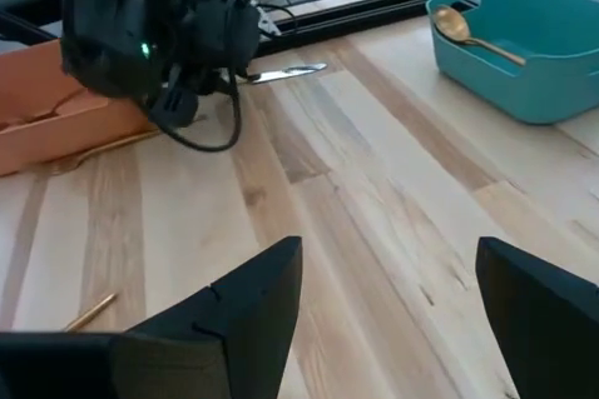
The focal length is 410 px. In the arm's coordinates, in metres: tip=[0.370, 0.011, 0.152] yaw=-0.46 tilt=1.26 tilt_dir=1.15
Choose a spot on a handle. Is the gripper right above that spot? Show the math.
Handle: at (505, 55)
Going straight down, the gripper lands: below the picture
Error right in the picture ≈ 0.144 m
Error up in the picture ≈ 0.372 m
Picture right, in the arm's axes = (cos(yaw), sin(yaw)) = (cos(-0.46), sin(-0.46)) = (0.896, -0.444)
Picture up, in the arm's axes = (-sin(yaw), cos(yaw)) = (0.444, 0.896)
Move = error right · picture right + error up · picture up = 0.144 · (0.896, -0.444) + 0.372 · (0.444, 0.896) = (0.294, 0.269) m
Goal = tip + move = (0.370, 0.011) + (0.294, 0.269) = (0.664, 0.280) m
Length of the move = √(0.294² + 0.269²) = 0.398 m
Lined up (within 0.02 m)? 0.398 ≥ 0.02, so no
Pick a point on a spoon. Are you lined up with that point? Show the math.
Spoon: at (450, 20)
Going straight down, the gripper lands: below the picture
Error right in the picture ≈ 0.089 m
Error up in the picture ≈ 0.410 m
Picture right, in the arm's axes = (cos(yaw), sin(yaw)) = (cos(-0.46), sin(-0.46)) = (0.896, -0.444)
Picture up, in the arm's axes = (-sin(yaw), cos(yaw)) = (0.444, 0.896)
Move = error right · picture right + error up · picture up = 0.089 · (0.896, -0.444) + 0.410 · (0.444, 0.896) = (0.262, 0.328) m
Goal = tip + move = (0.370, 0.011) + (0.262, 0.328) = (0.632, 0.339) m
Length of the move = √(0.262² + 0.328²) = 0.420 m
Lined up (within 0.02 m)? 0.420 ≥ 0.02, so no
